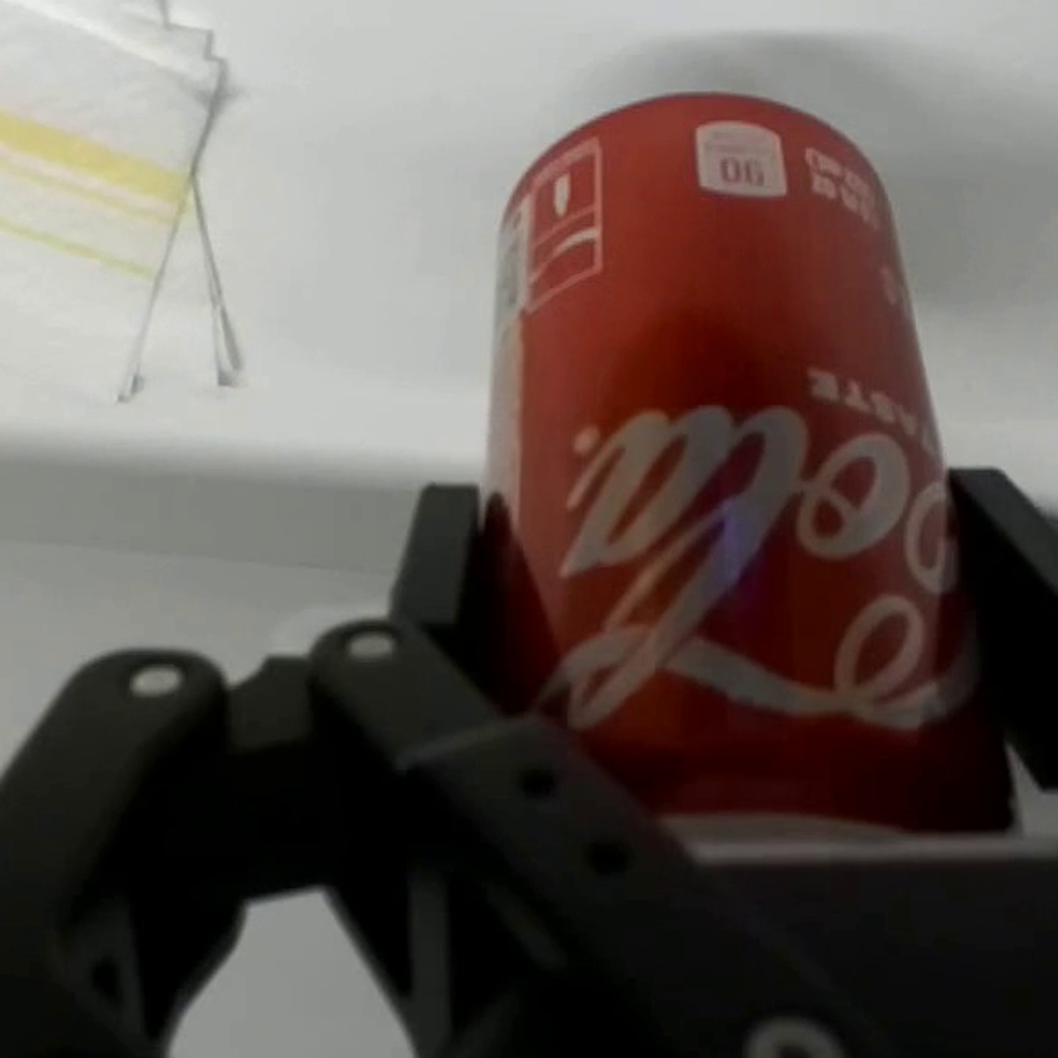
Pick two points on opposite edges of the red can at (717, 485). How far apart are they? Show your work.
Actual span ≈ 5.2 cm
Edge pixels: (486, 534), (938, 440)
Span in pixels = sqrt((938 - 486)^2 + (534 - 440)^2) = 462 px
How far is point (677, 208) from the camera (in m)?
0.161
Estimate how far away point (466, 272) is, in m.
0.274
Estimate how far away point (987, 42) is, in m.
0.199
